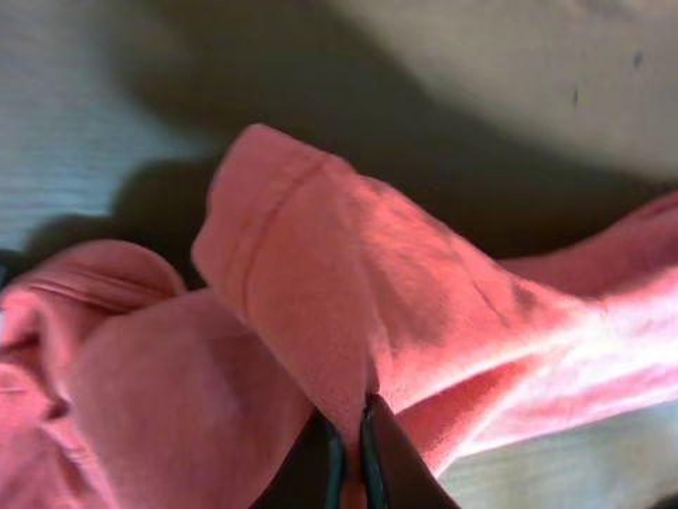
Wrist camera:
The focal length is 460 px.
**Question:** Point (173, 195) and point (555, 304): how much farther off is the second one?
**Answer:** roughly 32 millimetres

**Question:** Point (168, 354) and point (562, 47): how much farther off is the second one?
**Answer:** roughly 61 millimetres

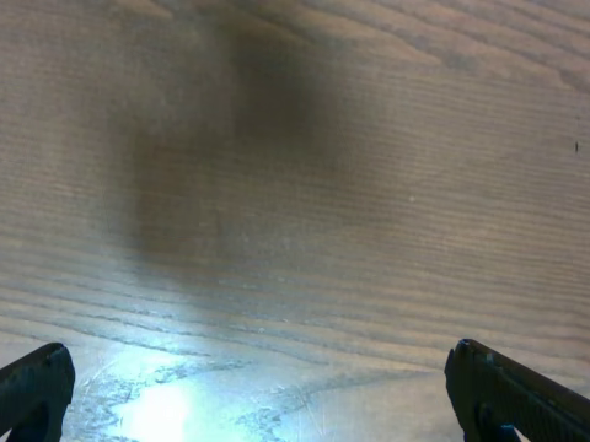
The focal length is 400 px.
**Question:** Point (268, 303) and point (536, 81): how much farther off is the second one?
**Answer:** roughly 44 millimetres

